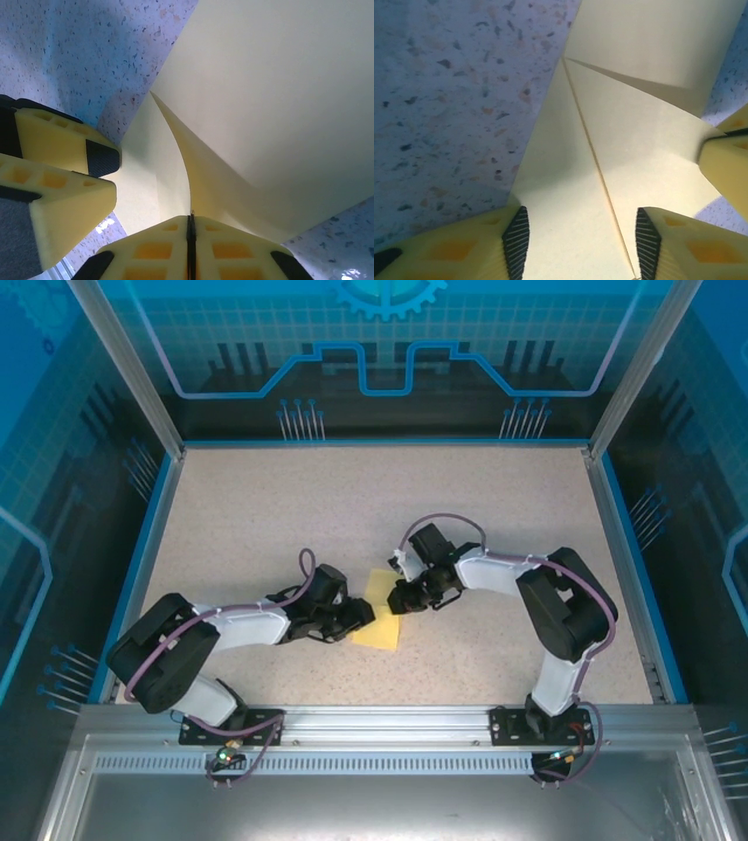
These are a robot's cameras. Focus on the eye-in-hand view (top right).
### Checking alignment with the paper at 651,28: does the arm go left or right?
right

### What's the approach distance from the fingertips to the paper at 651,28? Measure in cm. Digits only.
4.4

